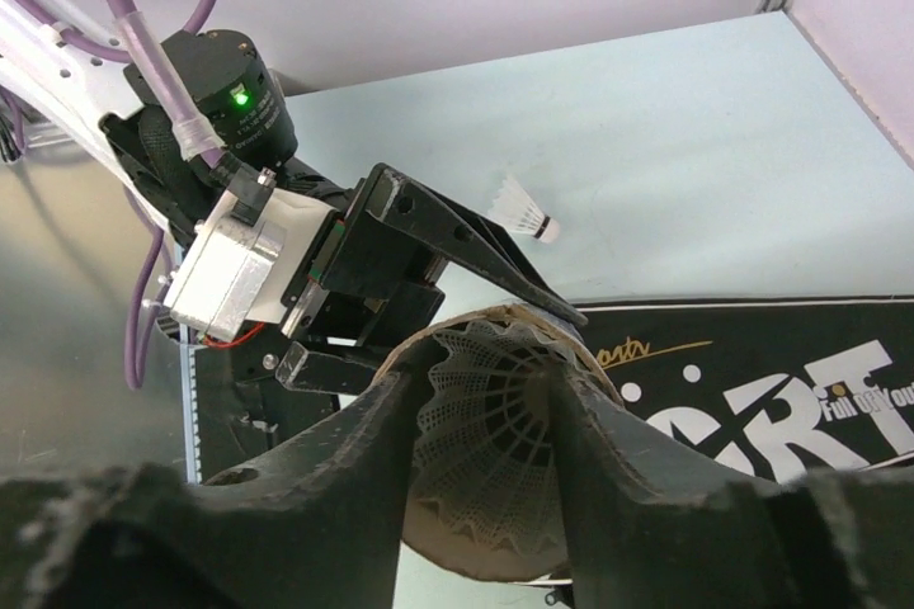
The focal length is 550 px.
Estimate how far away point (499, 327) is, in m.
0.14
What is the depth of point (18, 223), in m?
0.58
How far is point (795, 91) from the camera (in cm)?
70.2
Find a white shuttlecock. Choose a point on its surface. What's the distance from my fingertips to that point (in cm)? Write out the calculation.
Where the fingertips would meet: pixel (479, 371), depth ≈ 14.9 cm
White shuttlecock: pixel (516, 212), depth ≈ 57.0 cm
Ahead = object depth - fingertip depth = 57.0 - 14.9 = 42.1 cm
Right of the fingertips ≈ 3.6 cm
Down from the fingertips ≈ -11.5 cm
Straight-line distance = sqrt(ahead^2 + right^2 + down^2) = sqrt(42.1^2 + 3.6^2 + (-11.5)^2) = 43.8 cm
